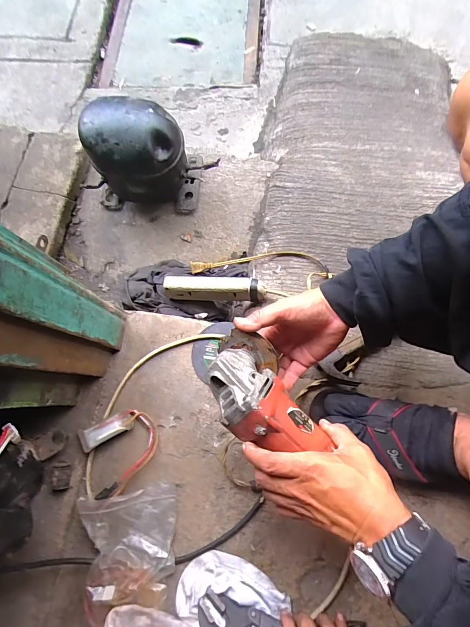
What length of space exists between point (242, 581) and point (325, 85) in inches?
43.61

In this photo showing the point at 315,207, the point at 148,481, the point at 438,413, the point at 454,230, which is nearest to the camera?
the point at 454,230

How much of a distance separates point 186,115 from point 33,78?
542mm

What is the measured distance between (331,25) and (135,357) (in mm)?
1319

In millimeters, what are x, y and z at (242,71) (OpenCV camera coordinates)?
(23, -777, 1080)

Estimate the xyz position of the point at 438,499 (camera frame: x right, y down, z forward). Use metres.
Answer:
(0.288, 0.263, 0.475)

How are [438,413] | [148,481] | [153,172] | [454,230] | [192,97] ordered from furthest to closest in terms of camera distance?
[192,97], [153,172], [148,481], [438,413], [454,230]

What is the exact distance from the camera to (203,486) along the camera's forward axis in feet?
1.623

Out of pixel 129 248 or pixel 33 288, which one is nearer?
pixel 33 288

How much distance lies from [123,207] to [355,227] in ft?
1.569

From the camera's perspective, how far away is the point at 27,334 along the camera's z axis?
34.2 cm

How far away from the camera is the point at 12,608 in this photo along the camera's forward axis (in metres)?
0.449

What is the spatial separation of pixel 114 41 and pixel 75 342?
1236 millimetres

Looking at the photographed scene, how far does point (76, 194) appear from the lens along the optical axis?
2.352ft

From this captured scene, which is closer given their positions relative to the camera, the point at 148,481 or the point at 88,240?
the point at 148,481

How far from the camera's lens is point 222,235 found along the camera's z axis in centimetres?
69.8

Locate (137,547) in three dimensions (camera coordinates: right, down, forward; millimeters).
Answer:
(-135, 324, 465)

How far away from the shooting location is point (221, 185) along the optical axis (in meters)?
0.727

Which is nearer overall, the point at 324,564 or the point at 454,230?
the point at 454,230

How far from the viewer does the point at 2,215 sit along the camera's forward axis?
2.257 feet

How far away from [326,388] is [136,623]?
39.5cm

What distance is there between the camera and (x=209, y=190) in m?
0.725

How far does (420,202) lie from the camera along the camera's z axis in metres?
0.662
